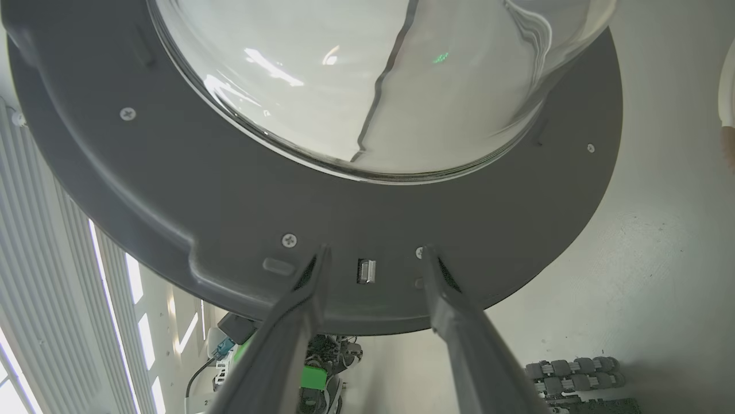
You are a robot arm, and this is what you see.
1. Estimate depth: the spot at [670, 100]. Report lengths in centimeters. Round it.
Approximately 40 centimeters.
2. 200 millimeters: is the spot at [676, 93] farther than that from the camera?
Yes.
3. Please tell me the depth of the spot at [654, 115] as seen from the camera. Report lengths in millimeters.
Approximately 423 millimeters.
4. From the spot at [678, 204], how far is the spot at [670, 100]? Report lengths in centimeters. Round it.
Approximately 16 centimeters.
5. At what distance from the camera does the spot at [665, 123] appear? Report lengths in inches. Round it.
Approximately 16 inches.
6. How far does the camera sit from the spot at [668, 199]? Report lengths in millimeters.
Approximately 397 millimeters.
